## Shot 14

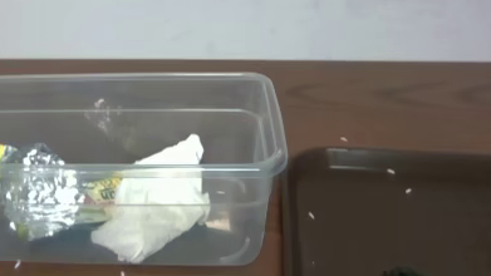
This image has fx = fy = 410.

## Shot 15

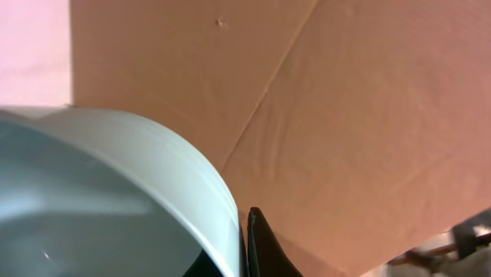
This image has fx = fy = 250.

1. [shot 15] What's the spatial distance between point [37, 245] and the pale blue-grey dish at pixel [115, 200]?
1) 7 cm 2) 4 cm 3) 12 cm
2
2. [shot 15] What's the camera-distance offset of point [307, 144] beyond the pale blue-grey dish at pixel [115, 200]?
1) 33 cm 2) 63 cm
1
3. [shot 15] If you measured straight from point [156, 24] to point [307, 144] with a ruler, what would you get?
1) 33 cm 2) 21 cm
1
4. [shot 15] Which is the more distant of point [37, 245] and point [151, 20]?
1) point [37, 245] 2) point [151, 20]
2
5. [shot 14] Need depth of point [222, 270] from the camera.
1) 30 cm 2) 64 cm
1
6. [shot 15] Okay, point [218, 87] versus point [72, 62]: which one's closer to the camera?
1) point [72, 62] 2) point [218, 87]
2
